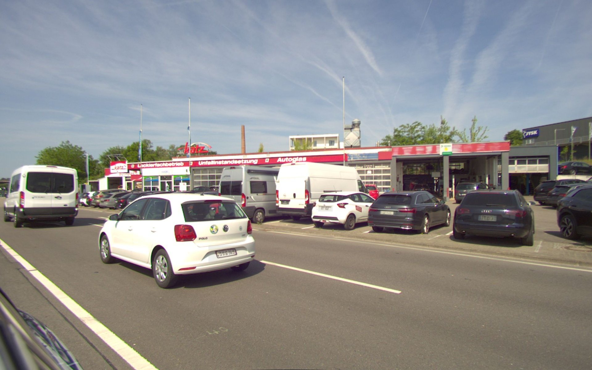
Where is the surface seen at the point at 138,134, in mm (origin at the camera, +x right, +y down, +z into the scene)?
(-20469, -6405, 41300)

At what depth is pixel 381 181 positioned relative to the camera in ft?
99.0

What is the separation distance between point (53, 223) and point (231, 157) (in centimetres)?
3027

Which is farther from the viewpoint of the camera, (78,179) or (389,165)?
(389,165)

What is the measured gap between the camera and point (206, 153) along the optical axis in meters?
43.7

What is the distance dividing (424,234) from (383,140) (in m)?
40.8

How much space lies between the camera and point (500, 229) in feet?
25.4

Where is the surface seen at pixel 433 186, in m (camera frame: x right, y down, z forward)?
(16.99, 0.26, 36.78)

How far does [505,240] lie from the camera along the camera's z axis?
29.4ft

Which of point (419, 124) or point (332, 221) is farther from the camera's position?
point (419, 124)

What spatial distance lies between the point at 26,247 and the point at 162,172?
3221cm

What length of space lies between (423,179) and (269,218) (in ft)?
138

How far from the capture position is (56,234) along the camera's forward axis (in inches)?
437

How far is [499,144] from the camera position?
26.7 meters

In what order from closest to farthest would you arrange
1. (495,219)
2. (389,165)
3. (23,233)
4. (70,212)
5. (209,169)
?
1. (495,219)
2. (23,233)
3. (70,212)
4. (389,165)
5. (209,169)

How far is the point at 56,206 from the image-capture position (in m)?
11.8

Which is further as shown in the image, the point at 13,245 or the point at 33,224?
the point at 33,224

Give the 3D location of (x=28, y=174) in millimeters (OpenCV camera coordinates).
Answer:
(-9666, -343, 11291)

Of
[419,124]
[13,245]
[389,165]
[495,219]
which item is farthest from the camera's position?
[419,124]

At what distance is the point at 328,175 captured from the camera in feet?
48.4

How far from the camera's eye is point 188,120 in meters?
37.5

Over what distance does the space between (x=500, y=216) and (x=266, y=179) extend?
9767 millimetres

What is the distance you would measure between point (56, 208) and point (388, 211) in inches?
485
